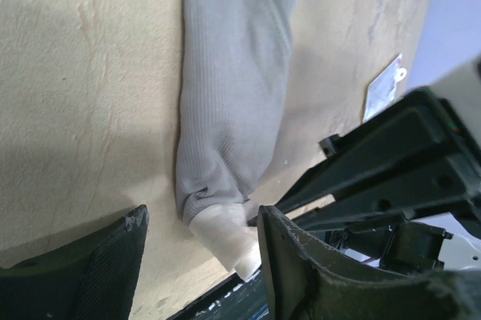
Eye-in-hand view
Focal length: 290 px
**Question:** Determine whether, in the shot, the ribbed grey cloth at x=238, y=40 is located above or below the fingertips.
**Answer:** above

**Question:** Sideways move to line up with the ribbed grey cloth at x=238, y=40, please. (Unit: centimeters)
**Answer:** right: 1.6cm

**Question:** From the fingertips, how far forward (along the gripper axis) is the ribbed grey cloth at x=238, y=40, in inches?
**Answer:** around 3.2in

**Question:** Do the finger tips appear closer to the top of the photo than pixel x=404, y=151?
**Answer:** no

